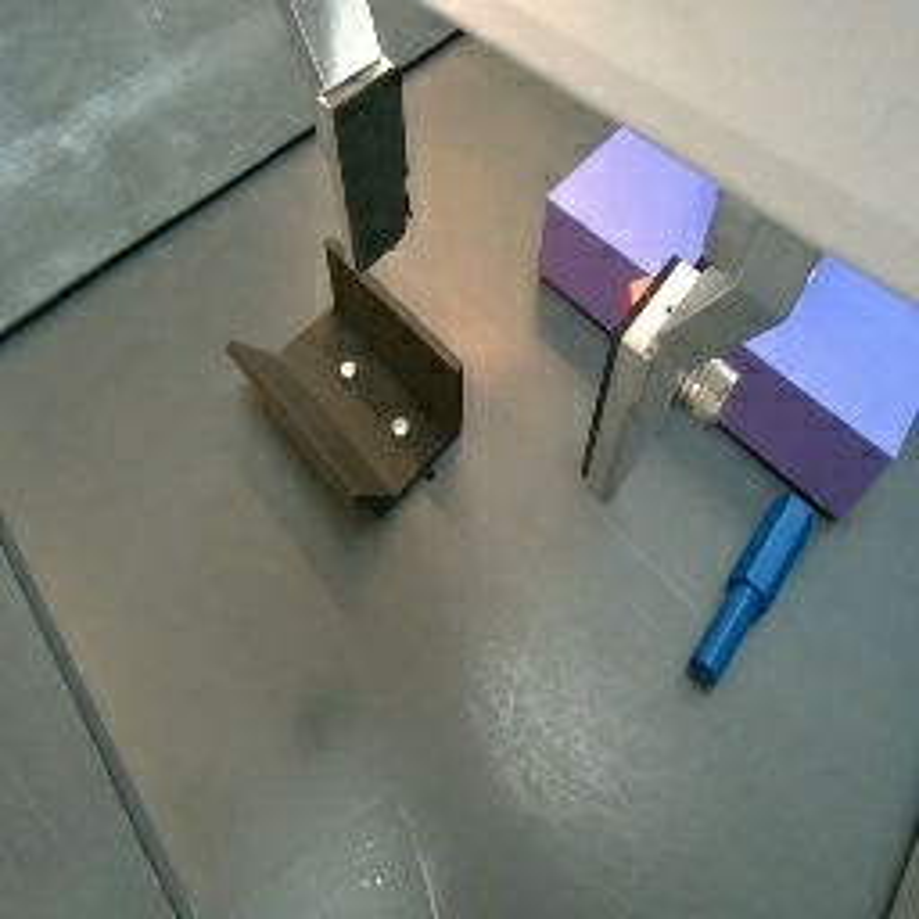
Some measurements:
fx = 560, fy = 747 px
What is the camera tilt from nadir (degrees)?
approx. 35 degrees
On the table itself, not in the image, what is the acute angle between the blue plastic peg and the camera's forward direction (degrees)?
approx. 44 degrees
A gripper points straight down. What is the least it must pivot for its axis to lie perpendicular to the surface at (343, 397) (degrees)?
approx. 1 degree
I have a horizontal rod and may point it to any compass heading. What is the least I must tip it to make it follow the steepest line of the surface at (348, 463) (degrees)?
approx. 50 degrees
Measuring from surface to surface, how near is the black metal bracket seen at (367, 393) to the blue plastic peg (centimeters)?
approx. 16 centimetres
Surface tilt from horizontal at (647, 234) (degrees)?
approx. 0 degrees
